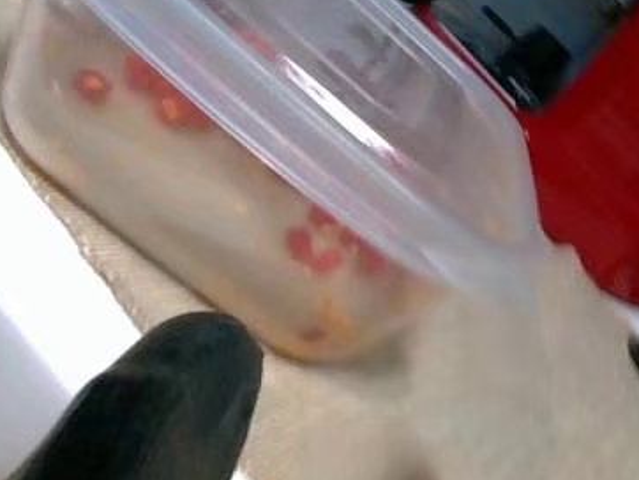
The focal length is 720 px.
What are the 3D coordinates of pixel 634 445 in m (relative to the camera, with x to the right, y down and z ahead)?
(0.130, 0.085, 0.274)

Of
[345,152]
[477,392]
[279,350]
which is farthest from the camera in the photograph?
[477,392]

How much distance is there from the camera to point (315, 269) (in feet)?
0.563

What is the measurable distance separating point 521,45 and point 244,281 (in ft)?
1.441

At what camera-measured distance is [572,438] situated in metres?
0.241

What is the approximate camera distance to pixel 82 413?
70 mm

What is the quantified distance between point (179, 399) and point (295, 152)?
7.0 centimetres

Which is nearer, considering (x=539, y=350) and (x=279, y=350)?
(x=279, y=350)

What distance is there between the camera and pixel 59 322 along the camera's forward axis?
142 millimetres

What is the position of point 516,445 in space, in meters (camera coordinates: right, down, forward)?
(0.061, 0.064, 0.212)

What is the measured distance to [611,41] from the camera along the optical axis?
418 mm

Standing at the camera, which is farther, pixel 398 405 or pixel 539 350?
pixel 539 350

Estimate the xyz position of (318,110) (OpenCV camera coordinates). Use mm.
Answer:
(0, -25, 141)

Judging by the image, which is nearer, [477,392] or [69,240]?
[69,240]

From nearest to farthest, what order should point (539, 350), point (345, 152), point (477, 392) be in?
point (345, 152) < point (477, 392) < point (539, 350)

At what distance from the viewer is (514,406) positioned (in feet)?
0.755

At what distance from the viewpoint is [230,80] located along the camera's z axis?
136 mm

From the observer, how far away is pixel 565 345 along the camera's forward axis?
0.305 m

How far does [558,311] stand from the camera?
0.331 meters

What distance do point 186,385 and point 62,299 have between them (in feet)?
0.253

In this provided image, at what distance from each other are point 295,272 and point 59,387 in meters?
0.059

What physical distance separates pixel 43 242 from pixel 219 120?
0.047 metres

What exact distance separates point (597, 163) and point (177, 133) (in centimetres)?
32.3
